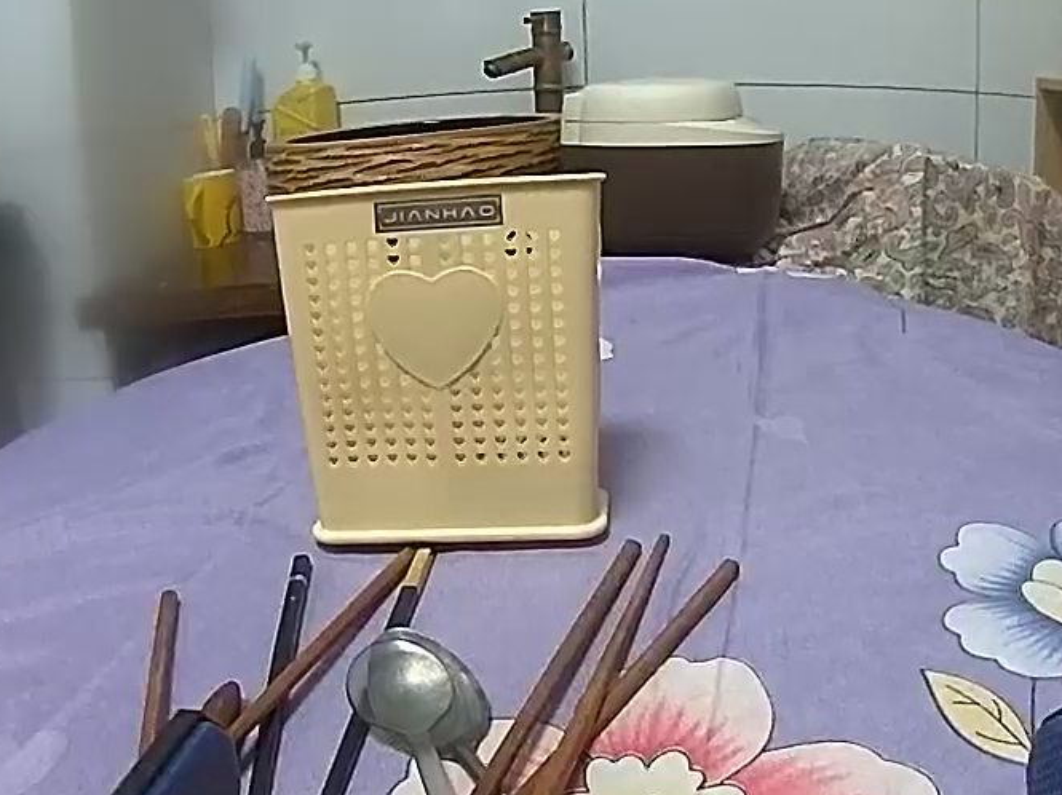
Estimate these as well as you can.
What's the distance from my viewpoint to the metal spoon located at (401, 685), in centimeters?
roughly 31.1 centimeters
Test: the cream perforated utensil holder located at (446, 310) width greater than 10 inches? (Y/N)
N
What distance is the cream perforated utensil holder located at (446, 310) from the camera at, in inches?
roughly 15.6 inches
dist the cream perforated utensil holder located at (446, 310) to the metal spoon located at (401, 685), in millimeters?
roughly 158 millimeters
